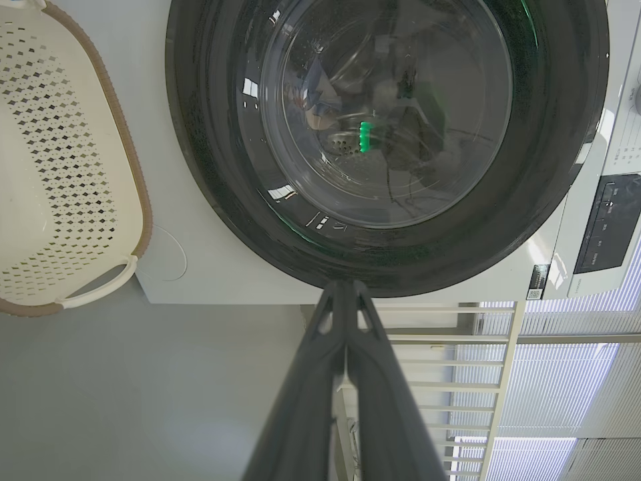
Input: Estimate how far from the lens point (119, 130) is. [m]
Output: Close to 0.407 m.
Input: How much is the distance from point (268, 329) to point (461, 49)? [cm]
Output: About 101.1 cm.
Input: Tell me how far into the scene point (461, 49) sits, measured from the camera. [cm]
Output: It's about 32.7 cm away.
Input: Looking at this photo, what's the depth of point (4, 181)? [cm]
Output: 39.0 cm.
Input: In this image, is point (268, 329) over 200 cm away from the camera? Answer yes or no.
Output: no
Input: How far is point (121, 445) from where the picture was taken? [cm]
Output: Roughly 54.0 cm.
